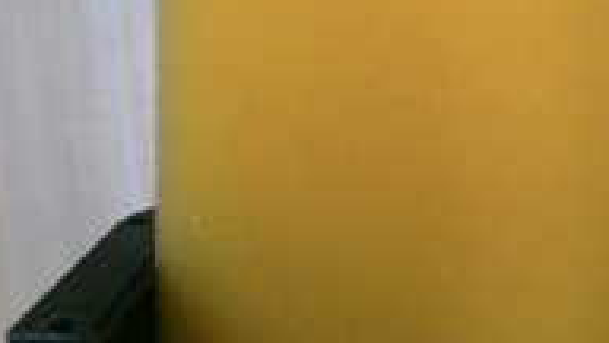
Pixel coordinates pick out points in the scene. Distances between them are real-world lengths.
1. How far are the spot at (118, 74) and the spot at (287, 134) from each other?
approximately 5.3 inches
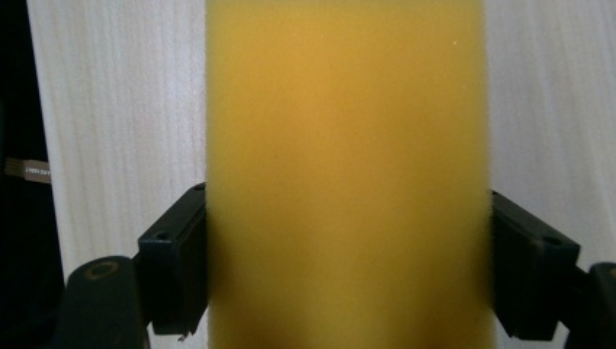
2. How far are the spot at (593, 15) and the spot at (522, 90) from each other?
approximately 1.5 inches
